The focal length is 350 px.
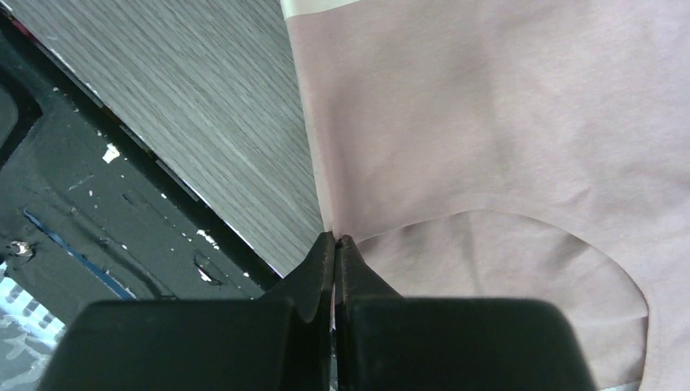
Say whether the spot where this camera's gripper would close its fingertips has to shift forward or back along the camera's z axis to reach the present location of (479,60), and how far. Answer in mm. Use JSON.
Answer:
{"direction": "back", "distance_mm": 24}

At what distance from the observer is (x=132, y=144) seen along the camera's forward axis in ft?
0.509

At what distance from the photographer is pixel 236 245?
165 mm

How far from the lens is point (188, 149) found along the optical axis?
0.152 m

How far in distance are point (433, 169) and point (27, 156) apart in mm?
183

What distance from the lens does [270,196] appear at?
0.504 feet

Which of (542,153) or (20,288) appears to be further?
(20,288)

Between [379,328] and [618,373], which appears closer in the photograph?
[379,328]

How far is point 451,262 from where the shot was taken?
15.1 centimetres

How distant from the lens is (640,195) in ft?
0.434

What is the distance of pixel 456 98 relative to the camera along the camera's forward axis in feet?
0.428

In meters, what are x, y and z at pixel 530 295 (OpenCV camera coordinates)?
(0.081, 0.041, 0.150)

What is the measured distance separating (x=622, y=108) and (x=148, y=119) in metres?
0.185

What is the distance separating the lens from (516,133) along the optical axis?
0.431 feet

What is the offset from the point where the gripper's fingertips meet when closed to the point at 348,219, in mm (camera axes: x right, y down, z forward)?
(6, -10, 1)

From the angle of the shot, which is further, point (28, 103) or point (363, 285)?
point (28, 103)

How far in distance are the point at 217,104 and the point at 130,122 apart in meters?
0.042

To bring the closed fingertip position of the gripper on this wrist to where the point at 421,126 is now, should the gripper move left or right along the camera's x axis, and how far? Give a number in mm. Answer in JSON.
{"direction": "right", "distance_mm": 34}

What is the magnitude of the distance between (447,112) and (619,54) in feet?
0.194

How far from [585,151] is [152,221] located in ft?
0.608

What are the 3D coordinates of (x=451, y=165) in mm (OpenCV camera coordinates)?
(44, -13, 139)

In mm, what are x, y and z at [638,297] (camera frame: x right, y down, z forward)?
(124, 41, 145)

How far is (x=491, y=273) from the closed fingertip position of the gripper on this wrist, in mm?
68

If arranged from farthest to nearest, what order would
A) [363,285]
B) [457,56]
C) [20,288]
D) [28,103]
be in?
[20,288], [28,103], [457,56], [363,285]

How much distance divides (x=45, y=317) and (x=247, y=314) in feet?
0.729

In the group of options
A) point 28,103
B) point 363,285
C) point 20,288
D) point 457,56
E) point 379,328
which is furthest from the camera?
point 20,288

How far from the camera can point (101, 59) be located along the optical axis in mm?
144
